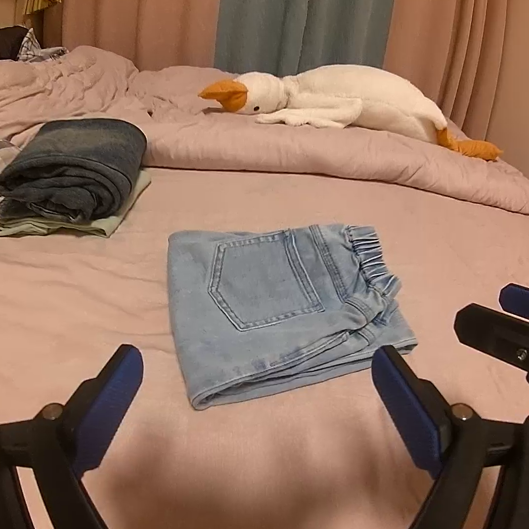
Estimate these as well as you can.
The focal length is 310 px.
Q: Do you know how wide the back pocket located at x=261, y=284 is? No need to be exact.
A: Just about 9 centimetres.
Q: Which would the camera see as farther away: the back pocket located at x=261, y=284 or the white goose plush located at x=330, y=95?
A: The white goose plush sits farther back.
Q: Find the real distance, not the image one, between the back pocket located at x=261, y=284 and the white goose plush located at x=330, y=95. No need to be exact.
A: Close to 60 centimetres.
